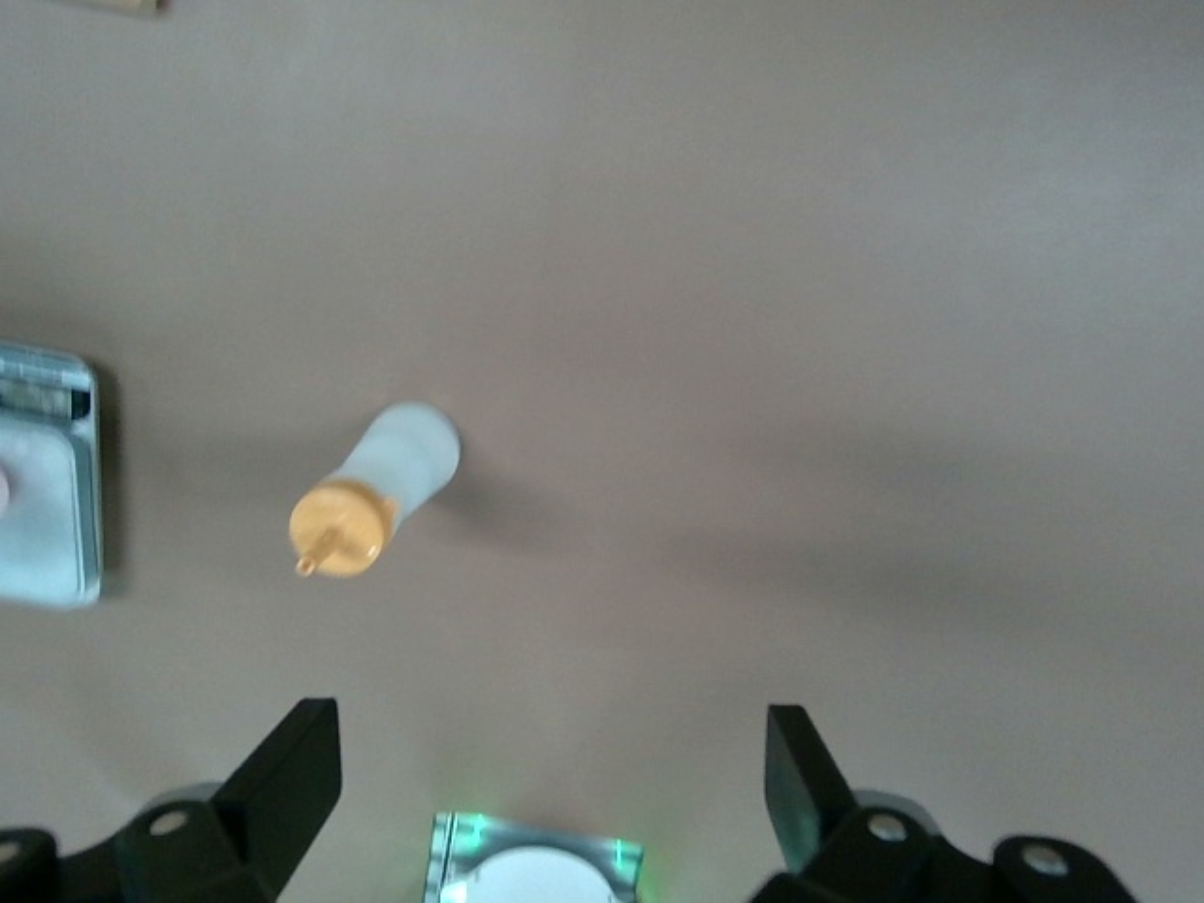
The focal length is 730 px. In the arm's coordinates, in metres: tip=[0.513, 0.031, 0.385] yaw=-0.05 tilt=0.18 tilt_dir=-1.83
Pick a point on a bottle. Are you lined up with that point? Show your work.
Bottle: pixel (345, 522)
Where the gripper would land: (605, 385)
Offset right in the image: about -0.139 m
Offset up in the image: about -0.044 m
Image right, in the arm's axes = (cos(yaw), sin(yaw)) = (cos(-0.05), sin(-0.05)) = (0.999, -0.050)
Image up, in the arm's axes = (-sin(yaw), cos(yaw)) = (0.050, 0.999)
Move = offset right * image right + offset up * image up = -0.139 * (0.999, -0.050) + (-0.044) * (0.050, 0.999) = (-0.141, -0.037) m
Target = tip + move = (0.513, 0.031) + (-0.141, -0.037) = (0.372, -0.006) m
Length of the move = sqrt((-0.141)^2 + (-0.037)^2) = 0.146 m
Lined up (within 0.02 m)? 0.146 >= 0.02, so no
